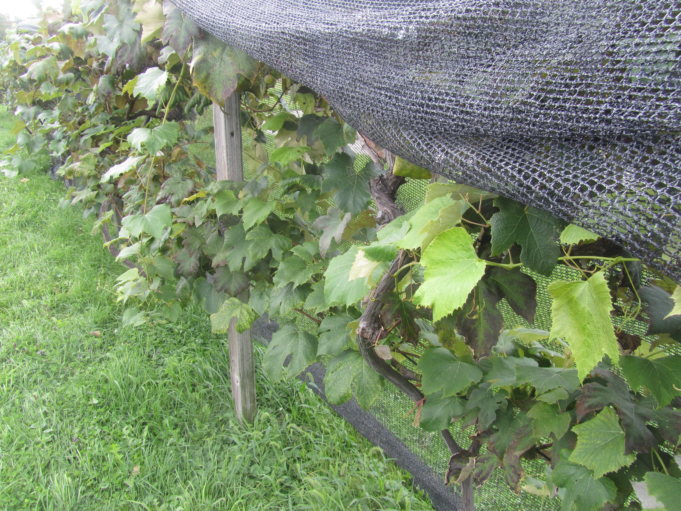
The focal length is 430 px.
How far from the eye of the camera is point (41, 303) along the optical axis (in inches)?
114

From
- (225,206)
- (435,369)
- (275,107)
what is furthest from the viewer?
(275,107)

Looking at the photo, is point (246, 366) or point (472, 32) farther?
point (246, 366)

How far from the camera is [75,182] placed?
3.28 meters

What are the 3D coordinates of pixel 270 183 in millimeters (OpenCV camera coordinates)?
(-417, -429, 2541)

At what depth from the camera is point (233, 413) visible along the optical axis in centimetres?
211

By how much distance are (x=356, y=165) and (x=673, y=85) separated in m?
1.46

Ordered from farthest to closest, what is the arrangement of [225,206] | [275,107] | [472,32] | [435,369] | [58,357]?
[58,357]
[275,107]
[225,206]
[435,369]
[472,32]

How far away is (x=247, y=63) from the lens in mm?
1112

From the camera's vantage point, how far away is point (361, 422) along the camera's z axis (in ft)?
6.54

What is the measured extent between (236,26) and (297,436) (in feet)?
5.66

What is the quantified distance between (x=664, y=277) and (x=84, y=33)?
283cm

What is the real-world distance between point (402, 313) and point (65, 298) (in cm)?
290

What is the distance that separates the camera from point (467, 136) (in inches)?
22.2

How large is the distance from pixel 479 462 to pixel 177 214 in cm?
139

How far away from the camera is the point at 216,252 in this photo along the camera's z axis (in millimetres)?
1575

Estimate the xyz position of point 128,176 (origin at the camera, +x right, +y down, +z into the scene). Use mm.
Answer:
(-1089, -407, 2209)

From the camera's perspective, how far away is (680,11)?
16.0 inches

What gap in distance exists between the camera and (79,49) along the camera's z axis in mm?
2523

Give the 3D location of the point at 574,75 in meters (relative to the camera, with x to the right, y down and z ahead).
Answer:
(0.25, -0.19, 0.46)

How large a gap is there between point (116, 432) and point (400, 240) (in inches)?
76.0

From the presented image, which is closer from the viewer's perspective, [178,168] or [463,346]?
[463,346]

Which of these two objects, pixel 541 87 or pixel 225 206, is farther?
pixel 225 206
